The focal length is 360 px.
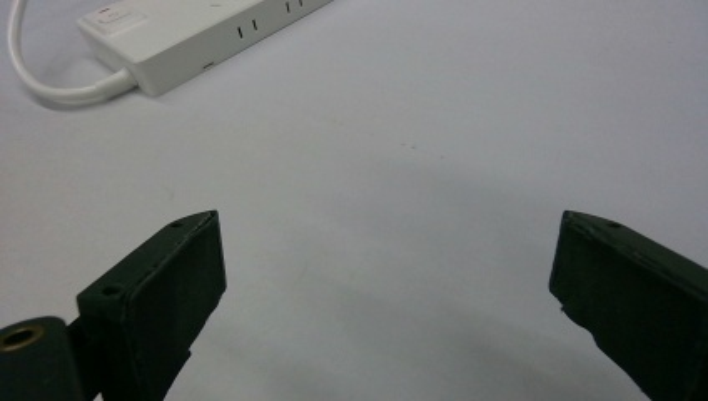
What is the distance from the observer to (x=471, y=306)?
0.127m

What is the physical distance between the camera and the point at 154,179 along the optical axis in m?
0.178

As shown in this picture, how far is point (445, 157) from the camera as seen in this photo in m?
0.174

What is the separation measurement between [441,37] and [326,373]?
220mm

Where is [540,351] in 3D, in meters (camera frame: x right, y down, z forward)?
(0.060, 0.049, 0.117)

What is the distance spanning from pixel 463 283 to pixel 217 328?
0.090m

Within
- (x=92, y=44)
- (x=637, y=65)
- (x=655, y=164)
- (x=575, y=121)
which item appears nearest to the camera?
(x=655, y=164)

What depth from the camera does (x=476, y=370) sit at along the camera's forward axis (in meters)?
0.115

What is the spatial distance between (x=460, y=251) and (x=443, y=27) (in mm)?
180

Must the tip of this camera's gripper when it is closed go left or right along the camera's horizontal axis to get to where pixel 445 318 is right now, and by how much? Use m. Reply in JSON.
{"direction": "right", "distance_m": 0.023}

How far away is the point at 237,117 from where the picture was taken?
203mm

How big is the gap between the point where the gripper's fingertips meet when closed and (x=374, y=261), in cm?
3.4

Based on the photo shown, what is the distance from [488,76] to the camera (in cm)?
21.4

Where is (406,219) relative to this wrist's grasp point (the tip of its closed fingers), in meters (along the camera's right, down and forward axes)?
(0.014, 0.002, 0.040)

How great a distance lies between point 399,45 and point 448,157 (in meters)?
0.107

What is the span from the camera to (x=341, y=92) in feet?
0.696

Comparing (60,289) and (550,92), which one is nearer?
(60,289)

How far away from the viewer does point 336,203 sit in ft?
0.528

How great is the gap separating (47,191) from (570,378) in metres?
0.235

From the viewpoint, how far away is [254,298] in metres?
0.135

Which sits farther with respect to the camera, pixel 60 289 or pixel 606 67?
pixel 606 67

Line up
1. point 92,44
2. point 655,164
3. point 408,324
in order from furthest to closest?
1. point 92,44
2. point 655,164
3. point 408,324

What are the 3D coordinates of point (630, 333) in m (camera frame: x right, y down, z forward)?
(0.049, 0.024, 0.064)

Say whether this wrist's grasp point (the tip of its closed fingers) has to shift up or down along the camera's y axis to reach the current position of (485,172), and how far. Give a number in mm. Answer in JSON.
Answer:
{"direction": "up", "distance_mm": 19}

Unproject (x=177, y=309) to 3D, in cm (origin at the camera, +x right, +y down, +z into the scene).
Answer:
(-3.5, 2.2, 7.2)

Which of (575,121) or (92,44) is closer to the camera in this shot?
(575,121)

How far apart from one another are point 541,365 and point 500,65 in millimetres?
172
